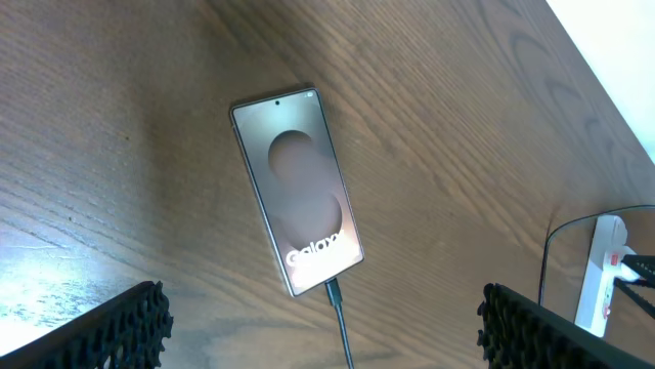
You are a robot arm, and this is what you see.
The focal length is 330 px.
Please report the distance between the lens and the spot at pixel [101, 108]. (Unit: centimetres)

21.3 centimeters.

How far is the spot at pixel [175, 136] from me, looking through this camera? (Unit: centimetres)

23.6 centimeters.

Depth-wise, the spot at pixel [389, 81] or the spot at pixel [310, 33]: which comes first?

The spot at pixel [310, 33].

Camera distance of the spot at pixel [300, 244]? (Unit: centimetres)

27.8 centimeters.

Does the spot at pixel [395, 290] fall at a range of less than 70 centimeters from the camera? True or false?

True.

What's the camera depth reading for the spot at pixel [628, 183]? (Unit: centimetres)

66.4 centimeters.

